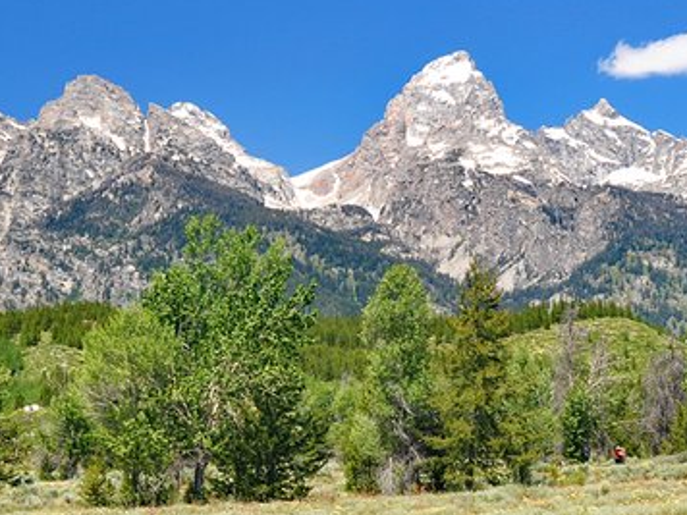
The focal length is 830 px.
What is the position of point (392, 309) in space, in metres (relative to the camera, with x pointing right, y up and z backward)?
(2.79, -3.02, -46.77)

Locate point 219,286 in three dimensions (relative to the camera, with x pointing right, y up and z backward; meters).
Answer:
(-6.90, -1.68, -45.95)

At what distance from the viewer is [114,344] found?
144 feet

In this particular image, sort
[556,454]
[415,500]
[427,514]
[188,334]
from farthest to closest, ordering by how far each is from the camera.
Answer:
[556,454]
[188,334]
[415,500]
[427,514]

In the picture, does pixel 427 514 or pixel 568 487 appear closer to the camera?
pixel 427 514

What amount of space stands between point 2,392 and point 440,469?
2756cm

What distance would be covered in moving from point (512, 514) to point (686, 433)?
57.6 meters

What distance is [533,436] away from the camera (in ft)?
153

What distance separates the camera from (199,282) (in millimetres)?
45313

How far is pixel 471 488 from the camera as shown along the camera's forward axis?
47.1 m

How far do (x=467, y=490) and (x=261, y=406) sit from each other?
12.2 meters

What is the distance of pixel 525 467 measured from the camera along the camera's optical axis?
155ft

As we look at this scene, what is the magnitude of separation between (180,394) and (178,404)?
6.43 ft

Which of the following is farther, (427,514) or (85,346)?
(85,346)

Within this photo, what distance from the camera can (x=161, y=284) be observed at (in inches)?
1763

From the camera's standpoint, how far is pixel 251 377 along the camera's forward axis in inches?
1724

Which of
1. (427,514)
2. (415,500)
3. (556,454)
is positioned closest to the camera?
(427,514)

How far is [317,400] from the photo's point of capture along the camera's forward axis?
163 feet

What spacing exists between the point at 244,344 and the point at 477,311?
45.1 feet

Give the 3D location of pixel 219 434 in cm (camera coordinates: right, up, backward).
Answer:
(-676, -970, -4441)

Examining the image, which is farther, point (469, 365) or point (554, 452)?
point (554, 452)

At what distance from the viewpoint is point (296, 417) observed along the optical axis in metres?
46.5

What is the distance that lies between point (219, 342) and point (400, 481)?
47.1 ft
